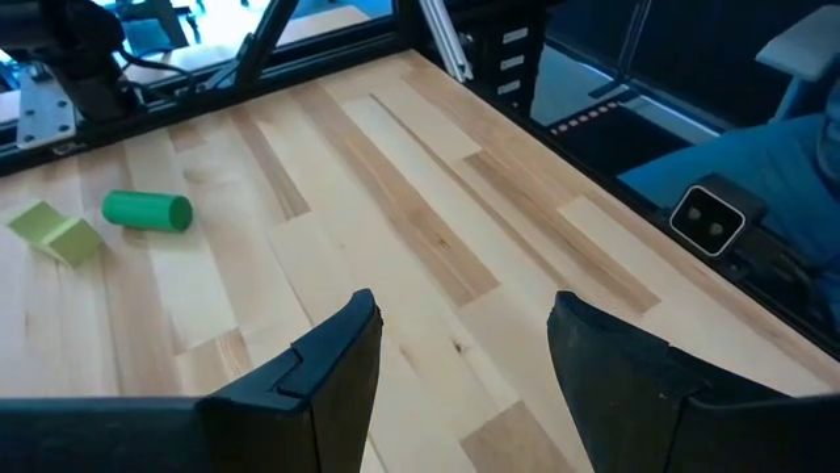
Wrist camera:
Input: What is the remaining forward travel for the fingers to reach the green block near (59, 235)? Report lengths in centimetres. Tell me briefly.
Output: It's 20.6 cm.
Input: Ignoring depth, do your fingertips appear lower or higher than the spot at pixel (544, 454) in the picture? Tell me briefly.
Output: In the picture, the fingertips appear higher than the spot at pixel (544, 454).
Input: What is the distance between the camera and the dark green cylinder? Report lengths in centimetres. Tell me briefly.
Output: Depth: 34.3 cm.
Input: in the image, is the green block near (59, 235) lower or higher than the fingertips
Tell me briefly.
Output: The green block near (59, 235) is higher in the image.
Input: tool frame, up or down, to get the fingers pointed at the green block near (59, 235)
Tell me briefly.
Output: The gripper should go down.
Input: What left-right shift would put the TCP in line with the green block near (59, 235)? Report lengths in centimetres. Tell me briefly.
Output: Something like 29.0 cm to the left.
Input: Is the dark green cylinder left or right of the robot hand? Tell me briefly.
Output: Should be left.
